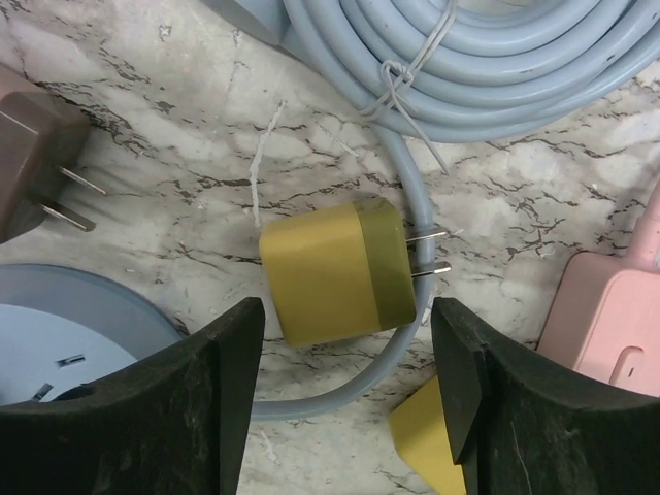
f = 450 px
If you trim the photo inward from its right edge, which gets cut off first, the yellow plug at pixel (335, 270) or the pink power strip at pixel (619, 321)?
1. the yellow plug 2. the pink power strip
Answer:
2
If a sheet slid horizontally across the camera's lens and covered the pink power strip at pixel (619, 321) before the yellow plug at pixel (335, 270), which side did it come in from, right or left?
1. left 2. right
Answer:
2
